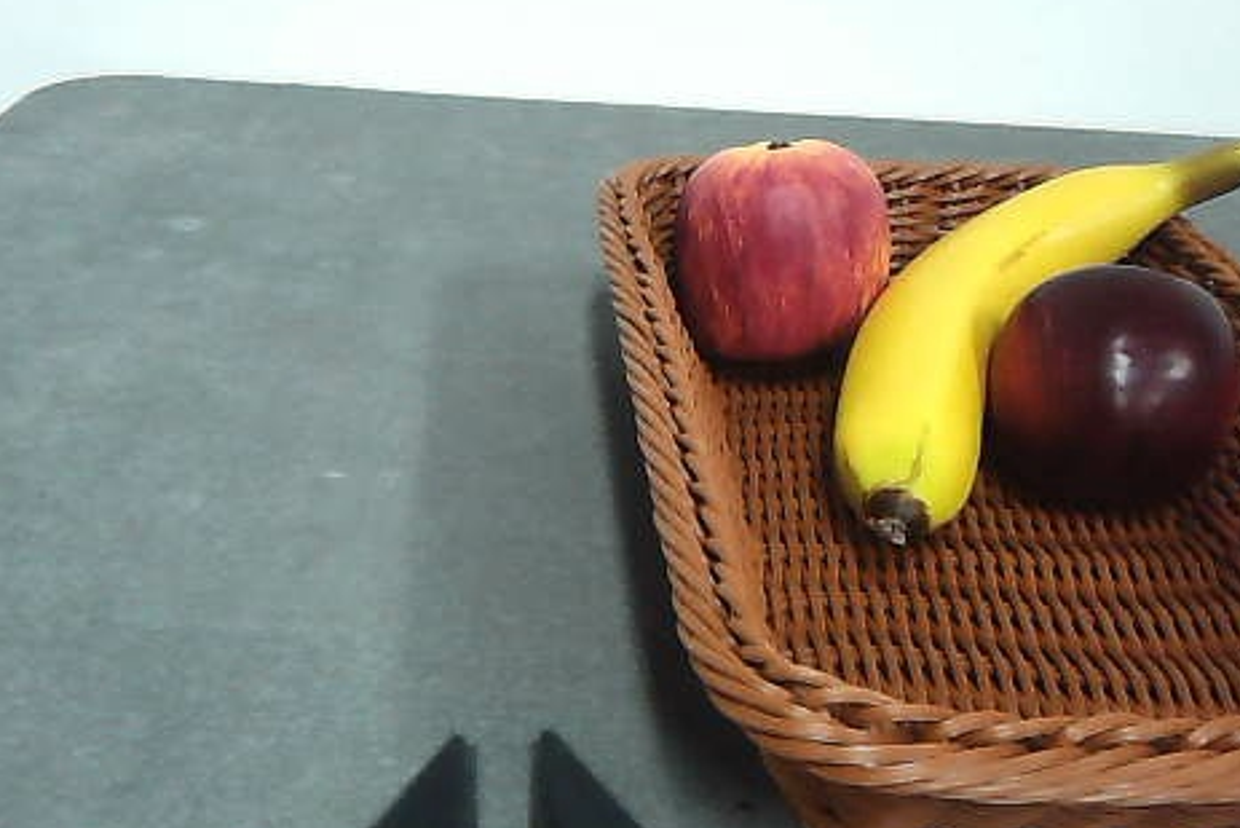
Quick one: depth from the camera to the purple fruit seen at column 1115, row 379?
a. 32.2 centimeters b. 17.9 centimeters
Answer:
a
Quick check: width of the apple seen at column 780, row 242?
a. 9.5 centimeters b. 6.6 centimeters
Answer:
b
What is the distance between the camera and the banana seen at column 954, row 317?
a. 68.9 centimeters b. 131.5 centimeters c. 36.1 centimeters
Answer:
c
